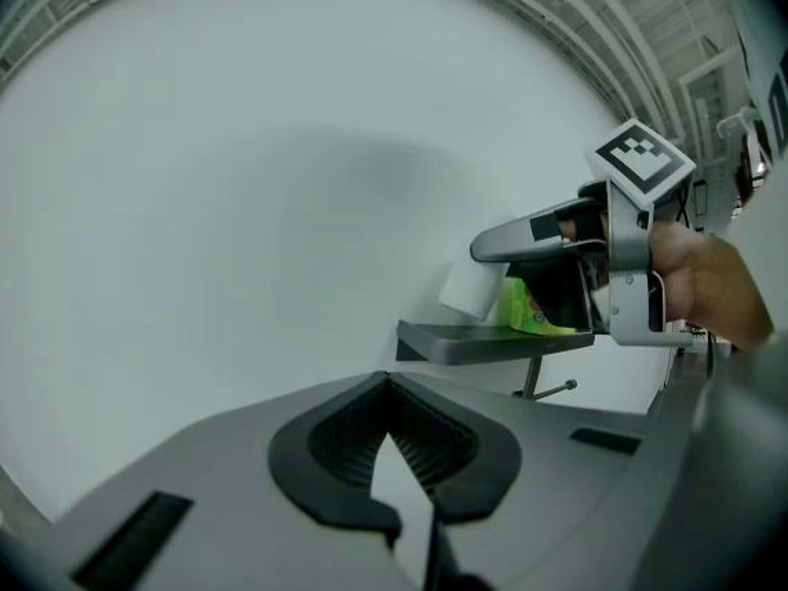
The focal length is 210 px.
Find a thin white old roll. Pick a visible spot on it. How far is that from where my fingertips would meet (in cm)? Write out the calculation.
Where the fingertips would meet: pixel (400, 371), depth ≈ 11.0 cm
Thin white old roll: pixel (471, 289), depth ≈ 18.4 cm
Ahead = object depth − fingertip depth = 18.4 − 11.0 = 7.4 cm
Right of the fingertips ≈ 7.1 cm
Down from the fingertips ≈ -4.0 cm
Distance = √(ahead² + right² + down²) = √(7.4² + 7.1² + (-4.0)²) = 11.0 cm
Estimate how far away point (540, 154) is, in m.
0.333
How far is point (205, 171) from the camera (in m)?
0.183
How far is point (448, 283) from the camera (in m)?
0.199
